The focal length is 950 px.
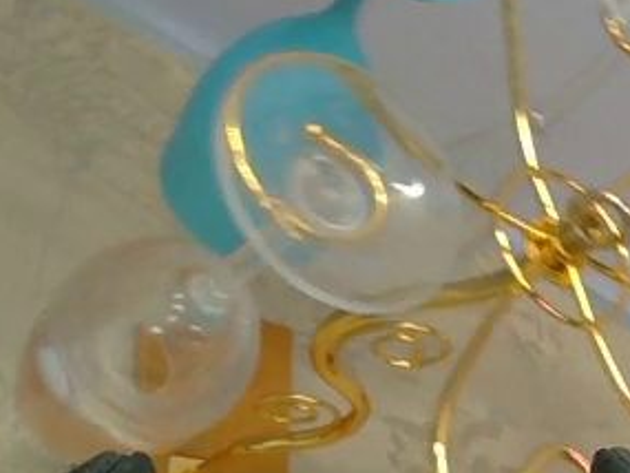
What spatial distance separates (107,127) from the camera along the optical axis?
62.7cm

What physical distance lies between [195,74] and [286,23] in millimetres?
319

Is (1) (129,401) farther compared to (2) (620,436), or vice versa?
(2) (620,436)

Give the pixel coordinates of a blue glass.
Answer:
[200, 177]

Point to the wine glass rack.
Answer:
(575, 244)

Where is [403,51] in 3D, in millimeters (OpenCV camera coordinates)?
(62, -126, 660)

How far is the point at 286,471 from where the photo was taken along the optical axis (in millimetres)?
552

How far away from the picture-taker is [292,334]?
1.993 ft

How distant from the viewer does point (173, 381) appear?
30.9cm

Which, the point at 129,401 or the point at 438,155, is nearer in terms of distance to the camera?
the point at 438,155

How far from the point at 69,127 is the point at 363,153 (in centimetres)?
41.0

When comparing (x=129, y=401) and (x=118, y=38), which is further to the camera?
(x=118, y=38)

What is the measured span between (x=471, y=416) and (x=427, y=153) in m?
0.452

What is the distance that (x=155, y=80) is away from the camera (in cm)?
66.4

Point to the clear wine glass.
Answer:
(140,350)

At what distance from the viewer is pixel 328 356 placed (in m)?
0.375

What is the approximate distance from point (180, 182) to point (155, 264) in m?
0.117

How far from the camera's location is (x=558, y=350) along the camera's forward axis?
29.05 inches

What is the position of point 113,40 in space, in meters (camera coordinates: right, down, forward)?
(-0.131, -0.129, 0.662)

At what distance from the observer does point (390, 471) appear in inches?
24.02
